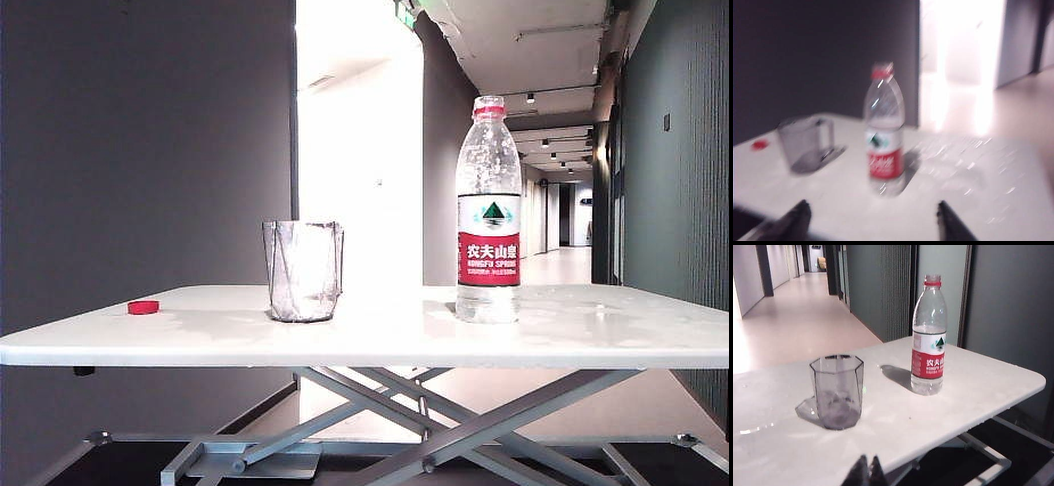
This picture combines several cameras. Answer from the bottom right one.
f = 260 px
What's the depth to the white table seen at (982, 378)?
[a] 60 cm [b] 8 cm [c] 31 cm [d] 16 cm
a
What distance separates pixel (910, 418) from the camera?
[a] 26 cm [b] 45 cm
b
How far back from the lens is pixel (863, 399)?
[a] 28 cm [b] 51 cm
b
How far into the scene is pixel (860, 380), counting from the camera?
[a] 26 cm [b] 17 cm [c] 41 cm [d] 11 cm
c
